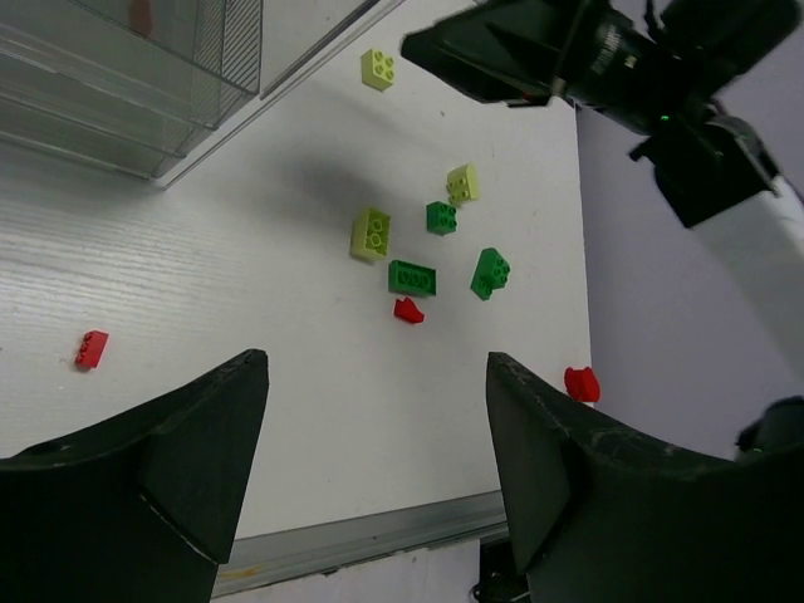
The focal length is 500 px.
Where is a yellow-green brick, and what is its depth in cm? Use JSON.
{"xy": [378, 68], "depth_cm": 53.8}
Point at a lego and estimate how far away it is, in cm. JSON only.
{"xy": [372, 226], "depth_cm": 50.2}
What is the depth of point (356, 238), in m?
0.504
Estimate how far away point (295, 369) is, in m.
0.446
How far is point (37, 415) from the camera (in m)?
0.311
